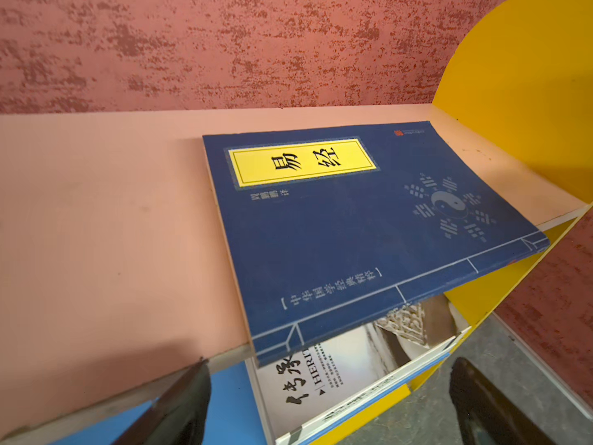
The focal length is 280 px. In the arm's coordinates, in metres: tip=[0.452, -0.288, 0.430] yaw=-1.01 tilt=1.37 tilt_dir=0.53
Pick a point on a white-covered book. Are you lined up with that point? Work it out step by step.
White-covered book: pixel (343, 376)
Where the gripper would land, going straight down: (326, 386)
Offset right in the image ≈ 0.049 m
Offset up in the image ≈ 0.089 m
Image right, in the arm's axes = (cos(yaw), sin(yaw)) = (cos(-1.01), sin(-1.01)) = (0.532, -0.847)
Image up, in the arm's axes = (-sin(yaw), cos(yaw)) = (0.847, 0.532)
Move = offset right × image right + offset up × image up = 0.049 × (0.532, -0.847) + 0.089 × (0.847, 0.532) = (0.101, 0.006) m
Goal = tip + move = (0.452, -0.288) + (0.101, 0.006) = (0.553, -0.282) m
Distance to move = √(0.101² + 0.006²) = 0.101 m
Lined up (within 0.02 m)? 0.101 ≥ 0.02, so no
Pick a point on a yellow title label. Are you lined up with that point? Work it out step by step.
Yellow title label: pixel (307, 162)
Where the gripper would land, going straight down: (326, 386)
Offset right in the image ≈ -0.017 m
Offset up in the image ≈ 0.116 m
Image right, in the arm's axes = (cos(yaw), sin(yaw)) = (cos(-1.01), sin(-1.01)) = (0.532, -0.847)
Image up, in the arm's axes = (-sin(yaw), cos(yaw)) = (0.847, 0.532)
Move = offset right × image right + offset up × image up = -0.017 × (0.532, -0.847) + 0.116 × (0.847, 0.532) = (0.089, 0.076) m
Goal = tip + move = (0.452, -0.288) + (0.089, 0.076) = (0.541, -0.212) m
Distance to move = √(0.089² + 0.076²) = 0.117 m
Lined up (within 0.02 m)? 0.117 ≥ 0.02, so no
